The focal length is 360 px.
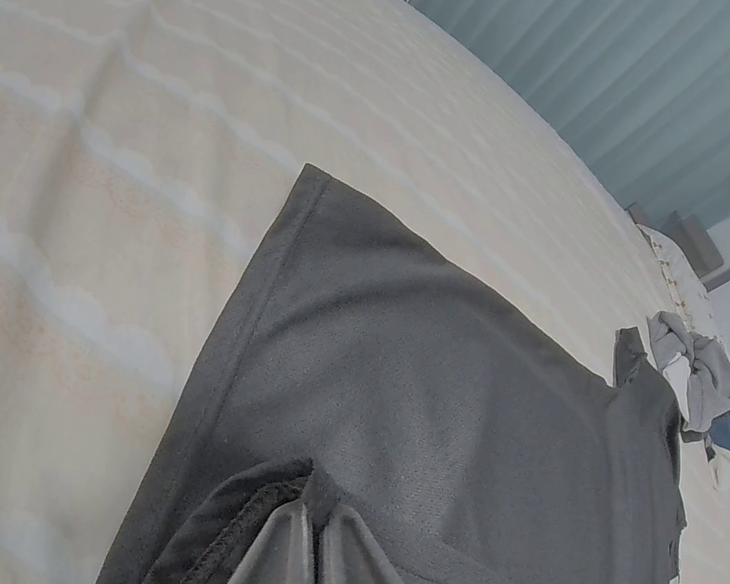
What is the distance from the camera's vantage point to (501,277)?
0.306 meters

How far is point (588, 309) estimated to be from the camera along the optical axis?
16.21 inches

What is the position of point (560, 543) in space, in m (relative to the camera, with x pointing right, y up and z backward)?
(0.131, -0.154, -0.183)

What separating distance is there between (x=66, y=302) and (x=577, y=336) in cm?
42.1

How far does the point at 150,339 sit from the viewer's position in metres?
0.121

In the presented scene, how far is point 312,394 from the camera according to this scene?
0.144 meters

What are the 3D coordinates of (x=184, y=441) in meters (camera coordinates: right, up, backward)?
(-0.061, -0.051, -0.106)

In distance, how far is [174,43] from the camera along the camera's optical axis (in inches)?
8.83

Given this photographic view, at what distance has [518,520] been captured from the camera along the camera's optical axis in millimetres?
173

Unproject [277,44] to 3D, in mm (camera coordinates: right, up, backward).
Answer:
(-78, 245, -308)

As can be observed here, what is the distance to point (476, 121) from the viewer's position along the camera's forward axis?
527 millimetres

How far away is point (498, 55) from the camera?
48.28 inches

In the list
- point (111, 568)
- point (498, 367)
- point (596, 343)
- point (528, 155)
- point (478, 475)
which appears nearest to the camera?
point (111, 568)

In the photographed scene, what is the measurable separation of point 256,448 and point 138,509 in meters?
0.047

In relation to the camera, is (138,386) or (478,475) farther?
(478,475)

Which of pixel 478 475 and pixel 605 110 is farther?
pixel 605 110

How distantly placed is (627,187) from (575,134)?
39.0 centimetres

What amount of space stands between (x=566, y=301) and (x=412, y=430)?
0.977ft

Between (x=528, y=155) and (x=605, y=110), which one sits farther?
(x=605, y=110)

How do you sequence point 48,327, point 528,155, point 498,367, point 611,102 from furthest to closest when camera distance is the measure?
1. point 611,102
2. point 528,155
3. point 498,367
4. point 48,327

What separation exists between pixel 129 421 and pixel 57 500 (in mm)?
37

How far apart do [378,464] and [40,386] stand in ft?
0.449

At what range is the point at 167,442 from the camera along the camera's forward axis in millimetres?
104
